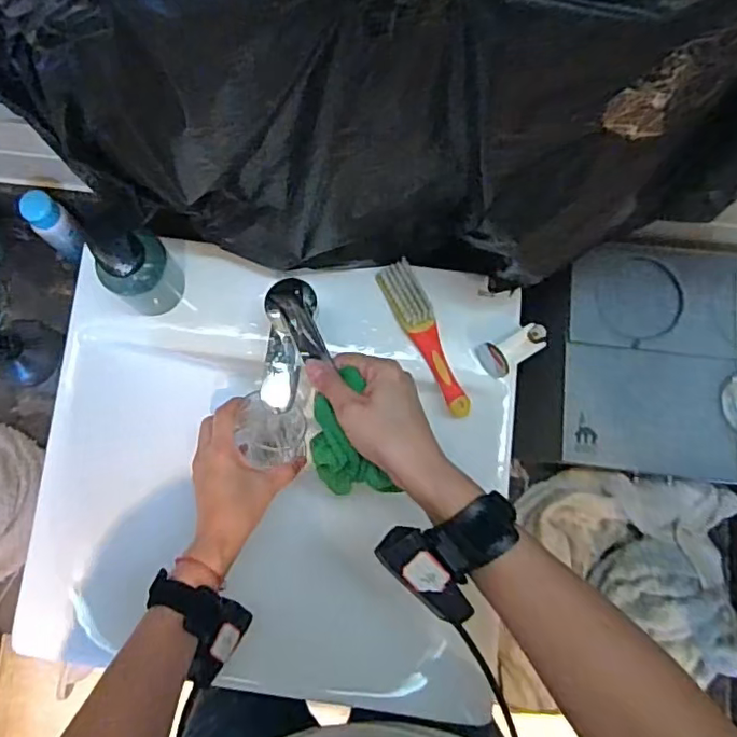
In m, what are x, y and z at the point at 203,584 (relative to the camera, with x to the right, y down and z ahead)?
(-0.137, 0.174, 0.487)

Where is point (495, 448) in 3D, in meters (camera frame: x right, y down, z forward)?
(0.119, 0.078, 0.643)

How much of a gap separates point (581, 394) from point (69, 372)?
52.5 centimetres

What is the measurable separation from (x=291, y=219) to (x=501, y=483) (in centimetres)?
33.1

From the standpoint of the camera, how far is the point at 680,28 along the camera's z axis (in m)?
0.29

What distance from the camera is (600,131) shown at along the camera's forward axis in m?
0.36

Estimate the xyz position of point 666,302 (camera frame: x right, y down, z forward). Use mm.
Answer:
(298, -72, 685)

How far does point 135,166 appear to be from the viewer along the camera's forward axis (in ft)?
1.35

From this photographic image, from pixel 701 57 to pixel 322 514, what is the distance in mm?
539

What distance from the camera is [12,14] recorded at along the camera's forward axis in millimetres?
260

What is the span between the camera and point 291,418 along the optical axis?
2.064ft

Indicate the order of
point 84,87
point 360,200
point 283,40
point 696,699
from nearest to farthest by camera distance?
point 283,40 → point 84,87 → point 696,699 → point 360,200

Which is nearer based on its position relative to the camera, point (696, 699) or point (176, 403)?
point (696, 699)

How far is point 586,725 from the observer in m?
0.41

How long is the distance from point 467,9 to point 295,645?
1.981 feet

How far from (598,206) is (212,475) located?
36.8 cm

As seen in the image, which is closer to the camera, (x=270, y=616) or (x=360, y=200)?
(x=360, y=200)

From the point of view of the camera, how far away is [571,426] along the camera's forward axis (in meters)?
0.66

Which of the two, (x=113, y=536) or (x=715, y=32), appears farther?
(x=113, y=536)

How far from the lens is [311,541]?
2.261ft

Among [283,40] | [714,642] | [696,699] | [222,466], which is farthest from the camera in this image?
[714,642]

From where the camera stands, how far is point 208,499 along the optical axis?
1.728ft

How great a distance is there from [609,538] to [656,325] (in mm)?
253
